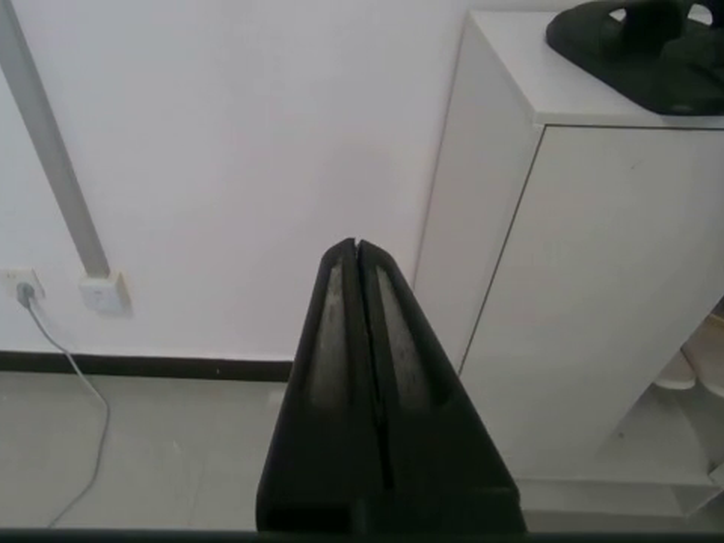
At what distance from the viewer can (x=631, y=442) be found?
0.984 metres

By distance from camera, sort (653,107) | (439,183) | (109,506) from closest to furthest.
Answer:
(653,107) → (439,183) → (109,506)

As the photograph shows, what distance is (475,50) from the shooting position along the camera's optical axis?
60.1 centimetres

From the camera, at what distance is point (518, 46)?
54.3 centimetres

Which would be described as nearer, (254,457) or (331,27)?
(331,27)

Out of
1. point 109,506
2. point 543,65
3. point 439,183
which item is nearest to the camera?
point 543,65

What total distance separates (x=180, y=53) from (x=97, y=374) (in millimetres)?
824

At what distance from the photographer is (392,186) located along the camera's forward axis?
0.821 metres

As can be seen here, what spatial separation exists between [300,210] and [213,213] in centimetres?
15.4

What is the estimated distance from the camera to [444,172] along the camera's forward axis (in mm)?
745

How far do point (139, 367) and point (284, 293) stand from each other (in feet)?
1.415

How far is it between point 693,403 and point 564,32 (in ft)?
2.680

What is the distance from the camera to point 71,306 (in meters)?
0.984

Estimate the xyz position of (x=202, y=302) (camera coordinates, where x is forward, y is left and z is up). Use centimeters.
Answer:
(99.0, 33.1, -6.4)

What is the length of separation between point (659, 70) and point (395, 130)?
36.7 centimetres

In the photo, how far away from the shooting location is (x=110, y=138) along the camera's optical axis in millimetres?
735

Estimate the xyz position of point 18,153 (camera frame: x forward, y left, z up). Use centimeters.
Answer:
(74.3, 55.5, 19.2)

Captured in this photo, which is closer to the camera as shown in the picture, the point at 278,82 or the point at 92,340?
the point at 278,82

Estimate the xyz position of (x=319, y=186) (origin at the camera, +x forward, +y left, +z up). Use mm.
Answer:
(813, 74, 141)

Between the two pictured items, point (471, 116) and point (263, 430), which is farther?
point (263, 430)

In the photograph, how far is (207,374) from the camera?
114.6 centimetres

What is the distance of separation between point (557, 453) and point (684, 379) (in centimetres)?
22.4

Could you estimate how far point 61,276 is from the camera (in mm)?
924
